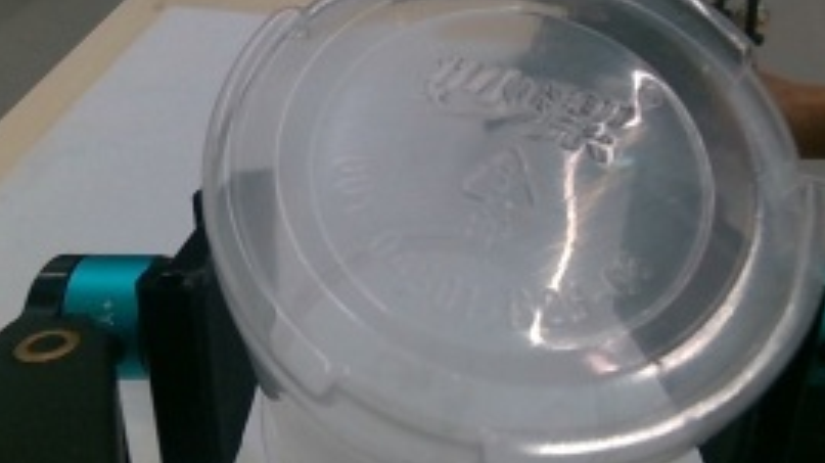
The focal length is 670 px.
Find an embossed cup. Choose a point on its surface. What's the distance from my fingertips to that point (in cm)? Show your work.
Where the fingertips would meet: at (446, 258), depth ~ 11.4 cm
Embossed cup: at (513, 210), depth ~ 7.9 cm
Forward = object depth - fingertip depth = 7.9 - 11.4 = -3.5 cm
Right of the fingertips ~ 0.5 cm
Down from the fingertips ~ -0.8 cm
Straight-line distance = sqrt(forward**2 + right**2 + down**2) = sqrt((-3.5)**2 + 0.5**2 + (-0.8)**2) = 3.6 cm
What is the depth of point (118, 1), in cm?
189.0
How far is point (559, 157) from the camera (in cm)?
8.2
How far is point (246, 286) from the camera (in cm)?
7.5
